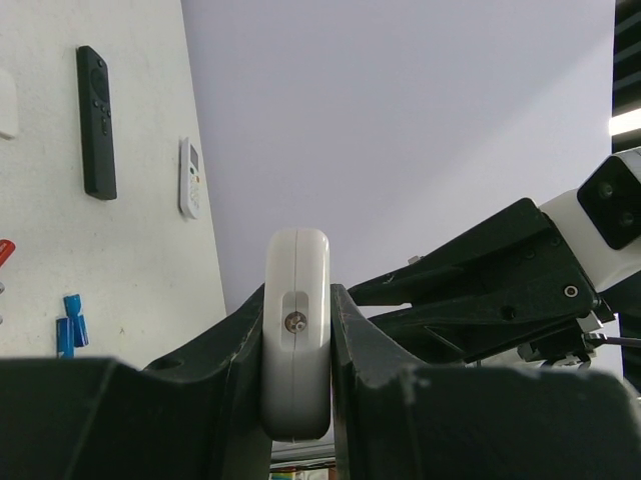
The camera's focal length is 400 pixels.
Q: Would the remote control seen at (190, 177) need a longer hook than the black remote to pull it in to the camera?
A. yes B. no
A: A. yes
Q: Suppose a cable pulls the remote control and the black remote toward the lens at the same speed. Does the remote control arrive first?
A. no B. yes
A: A. no
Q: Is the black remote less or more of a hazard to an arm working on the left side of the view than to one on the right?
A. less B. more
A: B. more
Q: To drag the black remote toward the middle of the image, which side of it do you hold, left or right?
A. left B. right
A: B. right
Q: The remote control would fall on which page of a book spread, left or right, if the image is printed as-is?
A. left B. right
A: A. left
